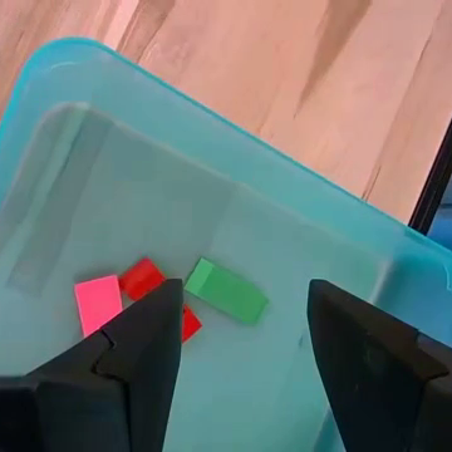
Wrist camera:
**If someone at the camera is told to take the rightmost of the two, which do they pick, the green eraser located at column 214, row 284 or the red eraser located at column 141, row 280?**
the green eraser

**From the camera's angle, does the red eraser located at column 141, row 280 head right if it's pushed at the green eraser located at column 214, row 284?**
yes

